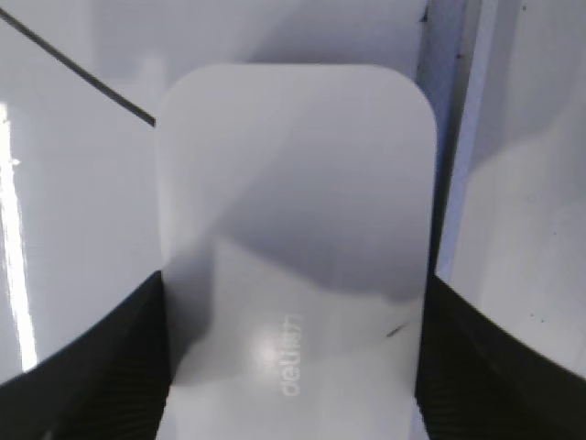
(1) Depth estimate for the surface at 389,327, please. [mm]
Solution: 107 millimetres
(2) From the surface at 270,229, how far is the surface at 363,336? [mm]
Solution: 35 millimetres
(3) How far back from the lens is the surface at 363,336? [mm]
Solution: 109 millimetres
